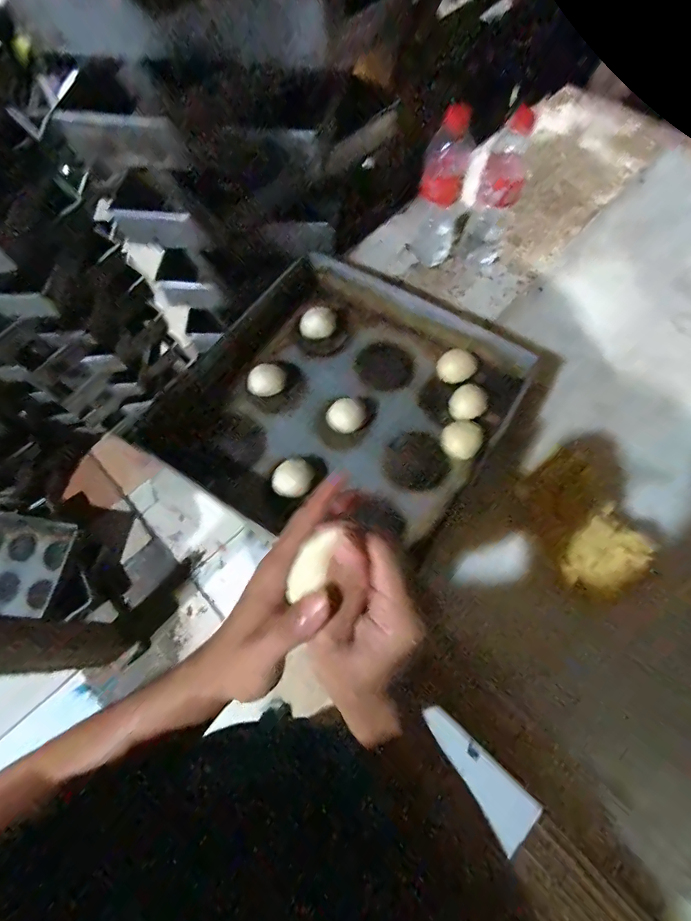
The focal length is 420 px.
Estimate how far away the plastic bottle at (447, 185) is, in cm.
67.1
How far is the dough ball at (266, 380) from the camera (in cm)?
63.0
